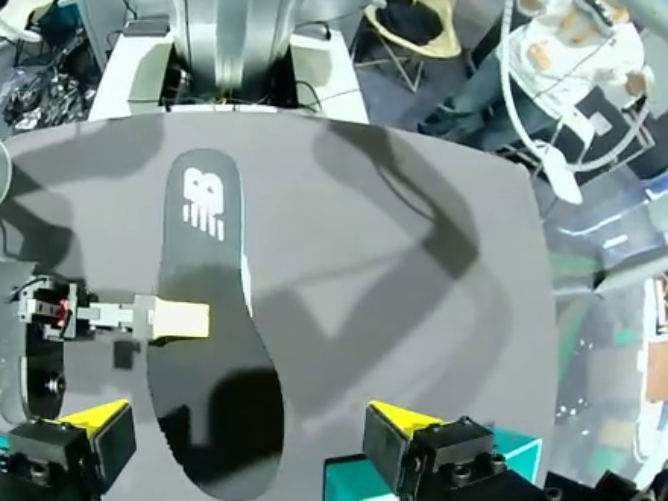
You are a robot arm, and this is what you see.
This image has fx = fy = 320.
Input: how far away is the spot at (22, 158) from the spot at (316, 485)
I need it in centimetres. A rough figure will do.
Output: Just about 82 cm.
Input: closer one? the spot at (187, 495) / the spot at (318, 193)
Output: The spot at (187, 495), I think.
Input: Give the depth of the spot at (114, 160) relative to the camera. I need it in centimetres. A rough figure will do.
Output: About 45 cm from the camera.
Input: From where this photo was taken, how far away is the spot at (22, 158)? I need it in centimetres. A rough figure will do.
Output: Its depth is about 39 cm.
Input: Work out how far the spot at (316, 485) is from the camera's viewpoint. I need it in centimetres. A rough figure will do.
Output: Around 40 cm.
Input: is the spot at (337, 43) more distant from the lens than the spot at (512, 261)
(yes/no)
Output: Yes.
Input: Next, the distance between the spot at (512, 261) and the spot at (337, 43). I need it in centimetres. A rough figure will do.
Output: It's about 95 cm.
